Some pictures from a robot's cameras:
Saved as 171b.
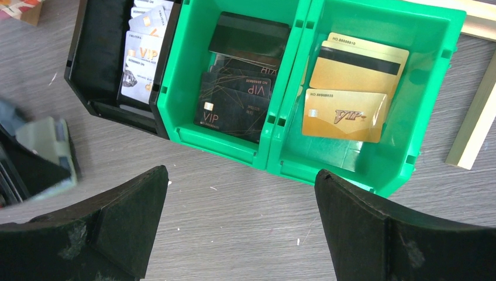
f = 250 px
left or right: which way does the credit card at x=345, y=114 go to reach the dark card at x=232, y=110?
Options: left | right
left

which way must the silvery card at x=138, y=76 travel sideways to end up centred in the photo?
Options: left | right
right

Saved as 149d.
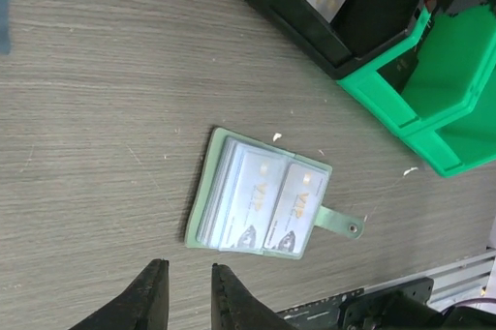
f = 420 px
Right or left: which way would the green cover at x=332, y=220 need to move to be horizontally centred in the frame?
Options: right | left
left

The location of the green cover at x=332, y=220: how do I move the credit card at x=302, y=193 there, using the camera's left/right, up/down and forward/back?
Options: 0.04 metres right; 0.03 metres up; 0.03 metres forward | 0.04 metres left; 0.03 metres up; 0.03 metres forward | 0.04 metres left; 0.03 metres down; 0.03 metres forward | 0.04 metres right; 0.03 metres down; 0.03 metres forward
0.04 metres right; 0.03 metres down; 0.03 metres forward

